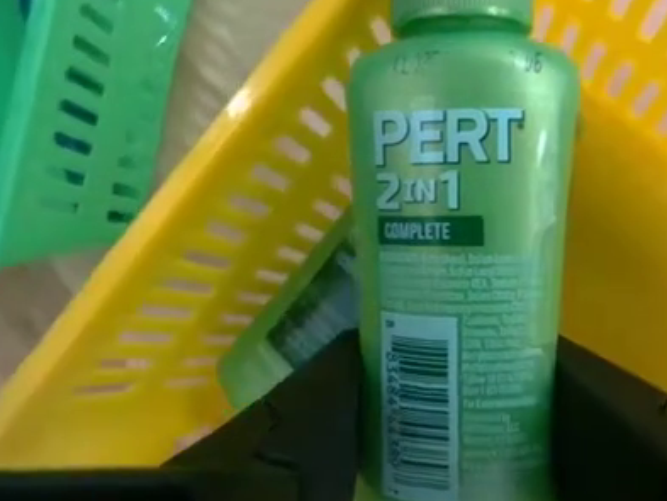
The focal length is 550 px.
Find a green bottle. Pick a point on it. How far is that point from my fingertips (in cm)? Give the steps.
Where the fingertips would meet: at (454, 346), depth ≈ 10.9 cm
Green bottle: at (464, 92), depth ≈ 7.1 cm
Forward = object depth − fingertip depth = 7.1 − 10.9 = -3.8 cm
Right of the fingertips ≈ -0.2 cm
Down from the fingertips ≈ -3.9 cm
Distance = √(forward² + right² + down²) = √((-3.8)² + (-0.2)² + (-3.9)²) = 5.4 cm
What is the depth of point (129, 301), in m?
0.101
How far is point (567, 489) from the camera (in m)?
0.084
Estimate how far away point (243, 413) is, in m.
0.069
